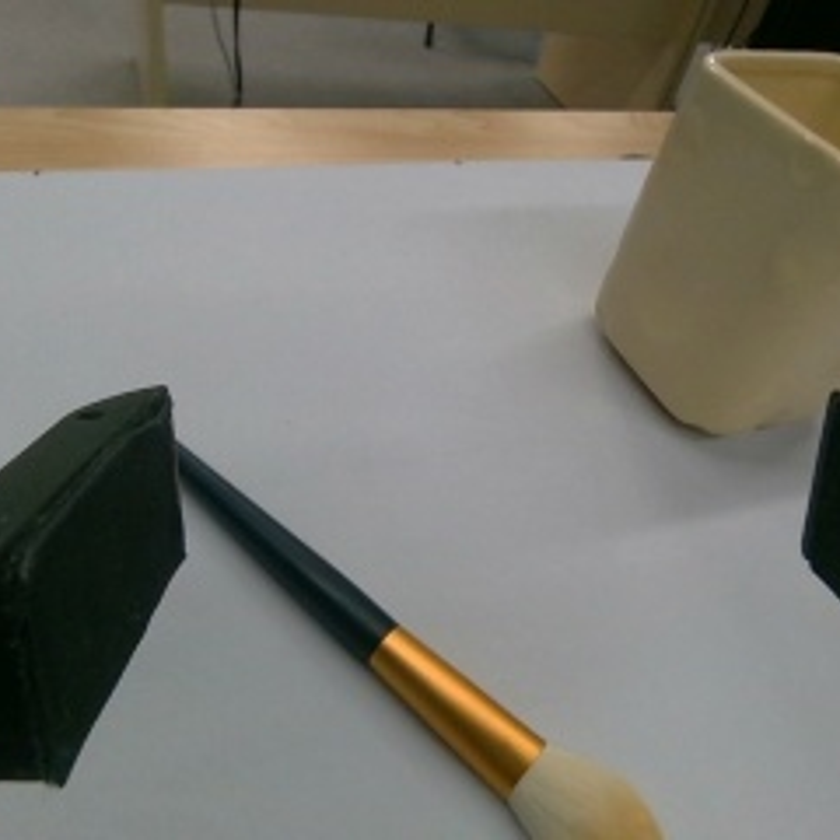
the gold ferrule maximum length	45 mm
the gold ferrule_width	15 mm
line length the cup @ <827, 187> to the brush @ <572, 803>	174 mm
